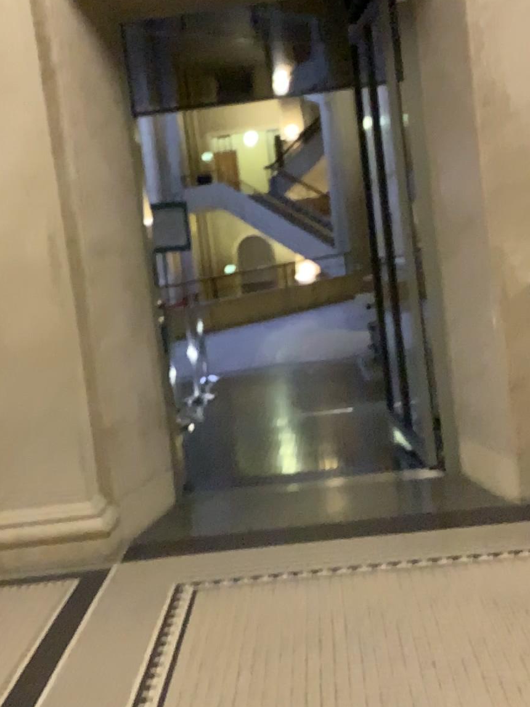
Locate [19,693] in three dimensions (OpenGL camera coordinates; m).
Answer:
(-0.80, -1.10, -3.26)

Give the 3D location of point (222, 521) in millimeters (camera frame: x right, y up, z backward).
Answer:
(-205, -806, -4789)

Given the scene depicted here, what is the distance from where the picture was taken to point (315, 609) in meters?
3.68

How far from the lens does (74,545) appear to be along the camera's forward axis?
178 inches

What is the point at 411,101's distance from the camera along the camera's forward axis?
494 centimetres

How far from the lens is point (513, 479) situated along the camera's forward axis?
4714 millimetres

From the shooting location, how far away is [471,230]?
4.61m

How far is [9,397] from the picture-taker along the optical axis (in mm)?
4481

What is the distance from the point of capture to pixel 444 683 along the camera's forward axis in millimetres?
3011

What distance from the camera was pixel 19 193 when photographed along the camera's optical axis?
4375 millimetres

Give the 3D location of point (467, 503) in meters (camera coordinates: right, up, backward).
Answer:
(0.95, -0.70, -4.71)

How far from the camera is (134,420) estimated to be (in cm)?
495
